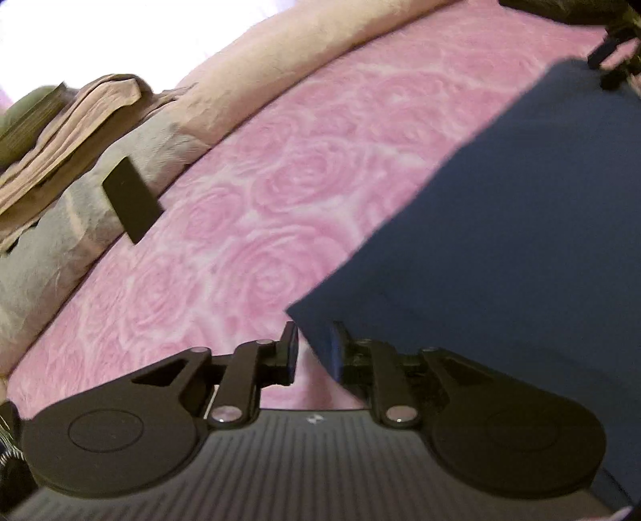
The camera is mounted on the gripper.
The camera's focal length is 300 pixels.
**Question:** How far is the spot at pixel (429,172) from me, looking through this camera?
**Answer:** 23.2 cm

**Question:** please estimate depth for the navy blue garment seen at (500,240)
**Answer:** 13.9 cm

**Question:** How far away from the viewer does the pink rose-patterned bedspread seen at (261,200) sit?
**Answer:** 30.8 cm

**Question:** Find the real distance, not the image one, between the pink rose-patterned bedspread seen at (261,200) and the spot at pixel (214,172).
**Answer:** 14.4 cm

**Question:** Tell me if the spot at pixel (109,329) is nearer to the camera than 20 cm.
**Answer:** no

